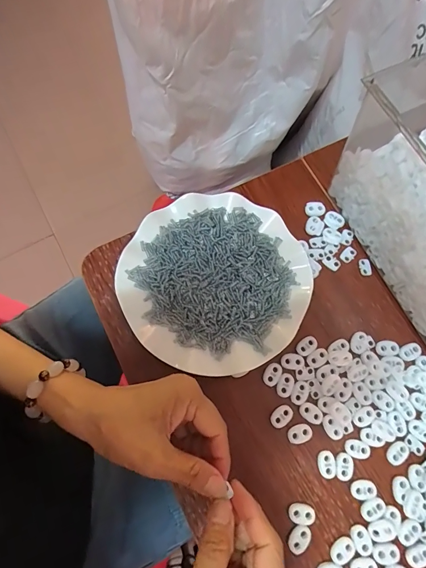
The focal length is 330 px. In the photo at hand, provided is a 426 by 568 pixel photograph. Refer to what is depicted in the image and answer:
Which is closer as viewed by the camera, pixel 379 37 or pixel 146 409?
pixel 146 409

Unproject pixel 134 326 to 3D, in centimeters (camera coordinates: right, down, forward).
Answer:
(-7.6, 4.1, 32.1)

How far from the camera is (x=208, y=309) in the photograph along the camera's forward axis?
1.081 feet

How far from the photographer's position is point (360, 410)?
1.042 feet

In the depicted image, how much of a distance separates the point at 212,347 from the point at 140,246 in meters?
0.127

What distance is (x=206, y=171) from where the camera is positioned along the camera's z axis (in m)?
0.714

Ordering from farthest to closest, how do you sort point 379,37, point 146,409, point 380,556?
1. point 379,37
2. point 380,556
3. point 146,409

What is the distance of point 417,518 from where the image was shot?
0.289 meters

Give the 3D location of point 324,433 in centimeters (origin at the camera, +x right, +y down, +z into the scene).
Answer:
(10.4, 14.0, 31.2)

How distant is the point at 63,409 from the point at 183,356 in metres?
0.110

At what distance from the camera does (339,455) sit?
12.06 inches

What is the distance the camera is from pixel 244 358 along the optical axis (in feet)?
1.026

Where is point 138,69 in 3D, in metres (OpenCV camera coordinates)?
(-0.123, -0.358, 0.555)

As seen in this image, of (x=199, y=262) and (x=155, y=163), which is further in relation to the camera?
(x=155, y=163)

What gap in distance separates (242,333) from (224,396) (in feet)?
0.207

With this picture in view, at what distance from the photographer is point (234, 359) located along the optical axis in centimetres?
31.4

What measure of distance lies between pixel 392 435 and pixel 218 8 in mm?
595

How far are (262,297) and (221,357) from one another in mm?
71

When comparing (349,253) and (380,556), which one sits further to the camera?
(349,253)

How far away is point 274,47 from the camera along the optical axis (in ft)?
1.953

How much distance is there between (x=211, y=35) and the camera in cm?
52.1

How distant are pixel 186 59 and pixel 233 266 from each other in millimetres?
401

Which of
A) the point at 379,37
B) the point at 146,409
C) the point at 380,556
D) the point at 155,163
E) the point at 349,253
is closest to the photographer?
the point at 146,409
